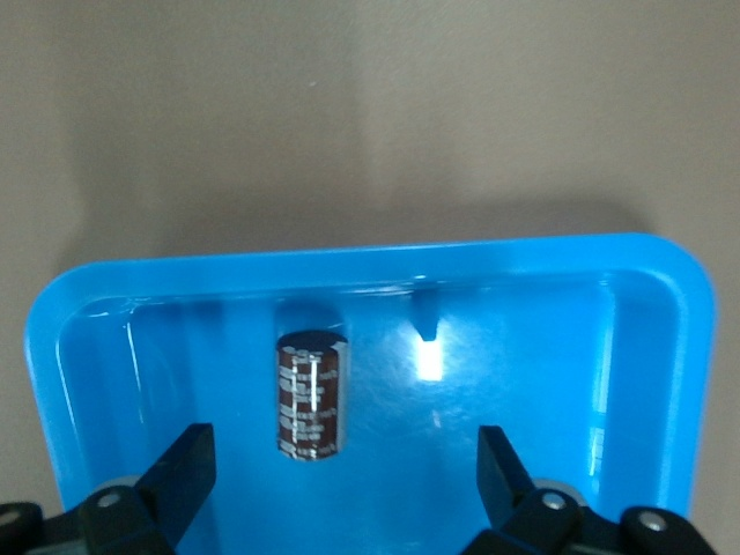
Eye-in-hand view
Using the capacitor seen at column 311, row 396 as the anchor, which vertical direction in the image is the tray seen at column 371, row 257? Answer up or down.
Answer:
up
Is the capacitor seen at column 311, row 396 to the right of the gripper?
Answer:
no
